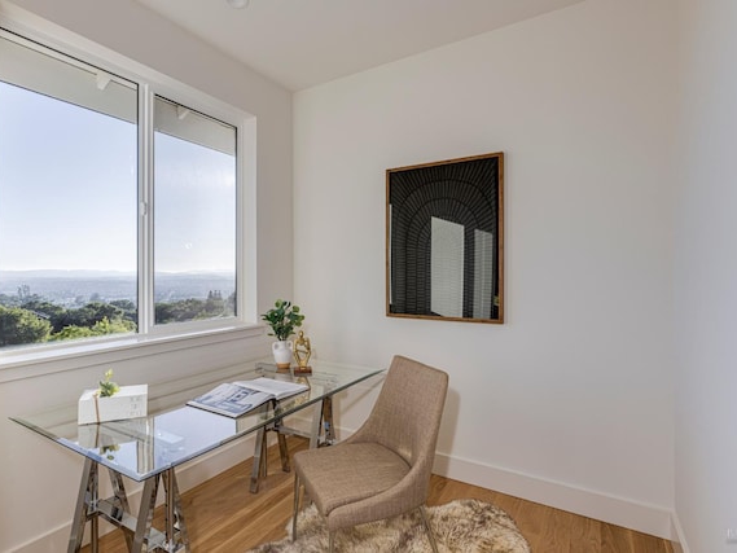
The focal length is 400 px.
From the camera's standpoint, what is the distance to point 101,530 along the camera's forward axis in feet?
6.36

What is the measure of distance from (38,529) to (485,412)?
2.27 metres

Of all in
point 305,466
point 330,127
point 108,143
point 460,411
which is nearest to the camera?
point 305,466

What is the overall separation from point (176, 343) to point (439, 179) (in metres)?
1.84

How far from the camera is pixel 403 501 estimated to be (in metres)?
1.52

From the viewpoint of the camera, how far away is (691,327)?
165 centimetres

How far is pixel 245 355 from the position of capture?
2727 mm

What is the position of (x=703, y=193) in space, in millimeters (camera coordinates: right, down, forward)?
(1200, -297, 1478)

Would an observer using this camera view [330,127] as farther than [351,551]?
Yes

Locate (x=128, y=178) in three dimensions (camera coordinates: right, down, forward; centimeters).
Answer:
(-134, -55, 221)

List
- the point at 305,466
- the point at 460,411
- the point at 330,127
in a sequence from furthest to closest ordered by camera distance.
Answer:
the point at 330,127
the point at 460,411
the point at 305,466

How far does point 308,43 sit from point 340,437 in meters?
2.67

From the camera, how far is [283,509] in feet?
7.12

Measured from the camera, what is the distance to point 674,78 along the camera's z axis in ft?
6.33

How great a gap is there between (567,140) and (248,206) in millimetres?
2058

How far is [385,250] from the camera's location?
2.72 metres

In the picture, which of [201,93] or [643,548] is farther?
[201,93]

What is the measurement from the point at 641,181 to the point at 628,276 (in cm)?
46

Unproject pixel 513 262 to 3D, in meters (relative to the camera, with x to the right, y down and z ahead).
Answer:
(0.82, -0.08, 2.31)

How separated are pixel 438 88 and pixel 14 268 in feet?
8.02

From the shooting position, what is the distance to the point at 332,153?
2.95m

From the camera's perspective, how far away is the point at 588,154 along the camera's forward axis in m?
2.11
